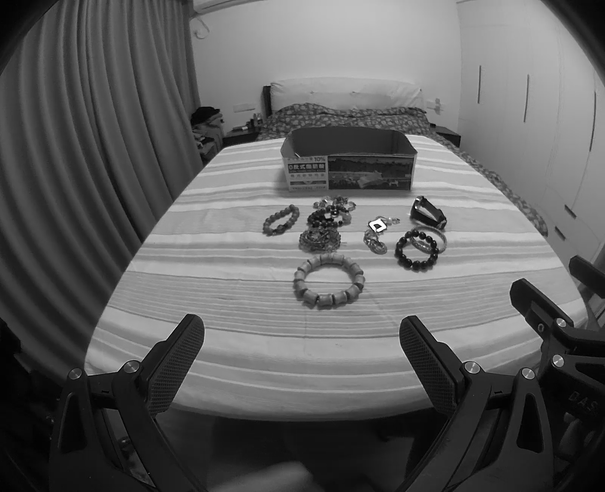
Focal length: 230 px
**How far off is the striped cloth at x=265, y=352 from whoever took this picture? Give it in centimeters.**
23.4

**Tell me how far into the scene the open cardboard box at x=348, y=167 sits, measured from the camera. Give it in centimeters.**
44.3

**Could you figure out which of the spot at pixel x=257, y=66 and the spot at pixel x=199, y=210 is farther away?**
spot at pixel x=257, y=66

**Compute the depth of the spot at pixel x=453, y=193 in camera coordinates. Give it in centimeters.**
45.0

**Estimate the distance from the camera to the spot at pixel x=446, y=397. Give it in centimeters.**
5.7

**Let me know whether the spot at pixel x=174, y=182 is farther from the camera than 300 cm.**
no

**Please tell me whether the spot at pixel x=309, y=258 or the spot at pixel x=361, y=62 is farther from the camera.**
spot at pixel x=361, y=62

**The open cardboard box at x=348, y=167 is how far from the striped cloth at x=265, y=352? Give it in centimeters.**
37.3

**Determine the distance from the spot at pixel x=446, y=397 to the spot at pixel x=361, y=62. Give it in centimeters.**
278.2

